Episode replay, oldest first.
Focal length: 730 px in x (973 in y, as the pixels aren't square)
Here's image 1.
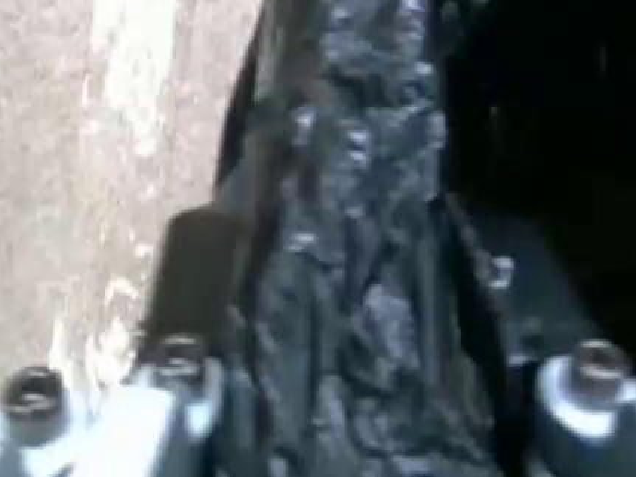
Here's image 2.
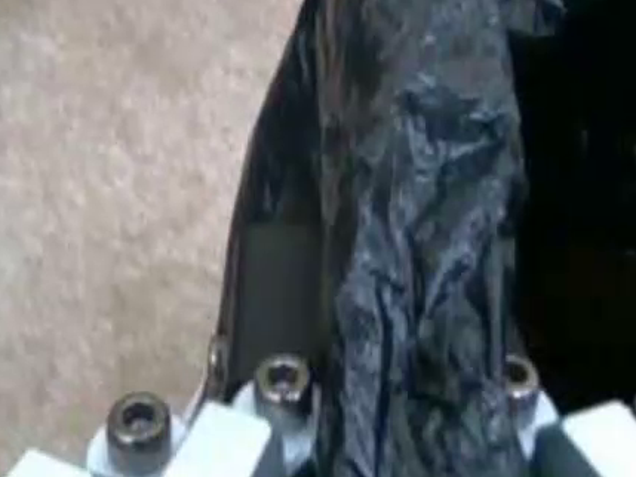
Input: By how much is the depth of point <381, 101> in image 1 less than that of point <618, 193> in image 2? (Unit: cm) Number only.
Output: 10.4
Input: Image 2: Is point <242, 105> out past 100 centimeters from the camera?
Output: no
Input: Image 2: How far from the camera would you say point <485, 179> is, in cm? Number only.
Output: 10.8
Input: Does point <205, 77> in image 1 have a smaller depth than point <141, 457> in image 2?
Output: no
